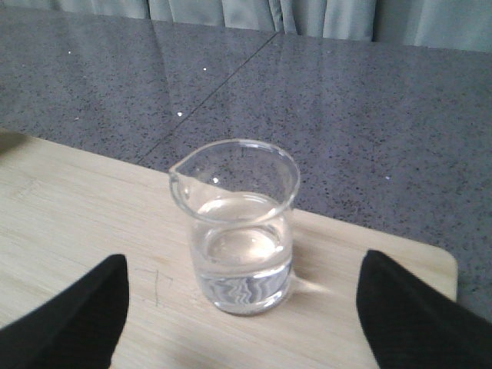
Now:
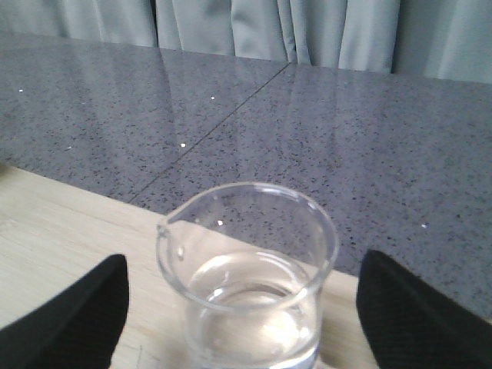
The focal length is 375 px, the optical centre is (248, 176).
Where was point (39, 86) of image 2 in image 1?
[40, 61]
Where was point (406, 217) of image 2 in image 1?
[373, 171]
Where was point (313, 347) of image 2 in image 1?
[286, 261]
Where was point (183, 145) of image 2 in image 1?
[180, 114]
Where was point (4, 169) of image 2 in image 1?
[23, 138]
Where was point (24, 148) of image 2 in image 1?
[35, 120]
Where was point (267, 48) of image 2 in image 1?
[256, 18]
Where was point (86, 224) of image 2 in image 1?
[102, 182]
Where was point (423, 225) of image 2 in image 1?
[387, 177]
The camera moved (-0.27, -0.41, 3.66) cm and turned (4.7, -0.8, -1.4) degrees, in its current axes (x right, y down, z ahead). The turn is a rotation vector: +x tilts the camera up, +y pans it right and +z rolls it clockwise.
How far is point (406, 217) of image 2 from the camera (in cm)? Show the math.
Same point in image 1: (373, 171)
Lens distortion: small
Without the rotation = (373, 171) rotated by (-4.7, 0.8, 1.4) degrees = (379, 205)
Parallax in x = 379 - 406 = -27 px
Pixels from centre = 379 - 248 = 131 px
Depth = (focal length · move right - pixels from centre · move ahead) / parallax = (375 · (-0.27) - 131 · 3.66) / (-27) = (-101.25 - 479.46) / (-27) = -580.71 / (-27) = 21.5 cm
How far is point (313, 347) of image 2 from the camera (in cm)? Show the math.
Same point in image 1: (286, 261)
Lens distortion: small
Without the rotation = (286, 261) rotated by (-4.7, 0.8, 1.4) degrees = (290, 295)
Parallax in y = 295 - 347 = -52 px
Pixels from centre = 295 - 176 = 119 px
Depth = (focal length · move down - pixels from centre · move ahead) / parallax = (375 · (-0.41) - 119 · 3.66) / (-52) = (-153.75 - 435.54) / (-52) = -589.29 / (-52) = 11.3 cm
